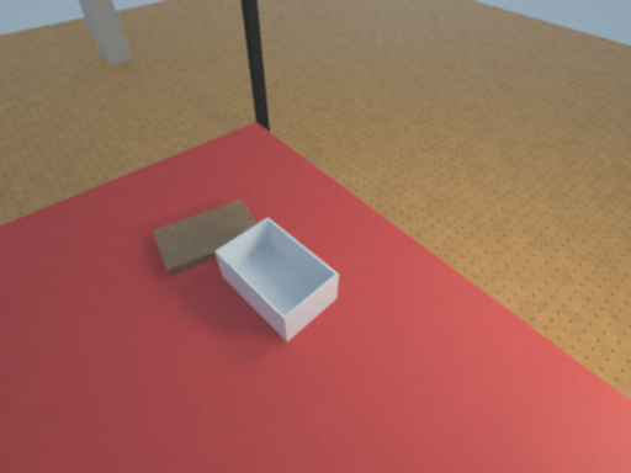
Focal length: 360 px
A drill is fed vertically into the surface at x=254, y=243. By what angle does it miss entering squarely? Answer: 90°.
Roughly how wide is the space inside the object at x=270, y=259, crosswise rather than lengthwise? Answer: 14.0 centimeters.
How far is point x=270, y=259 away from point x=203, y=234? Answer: 18.3 centimeters.
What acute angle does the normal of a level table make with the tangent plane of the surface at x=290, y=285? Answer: 90°.
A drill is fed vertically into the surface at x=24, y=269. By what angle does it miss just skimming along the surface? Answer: 90°.
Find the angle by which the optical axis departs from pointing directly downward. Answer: 42°.
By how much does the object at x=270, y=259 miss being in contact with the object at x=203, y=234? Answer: 2.4 centimeters.
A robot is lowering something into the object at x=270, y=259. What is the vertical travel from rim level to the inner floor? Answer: 9.0 centimeters.
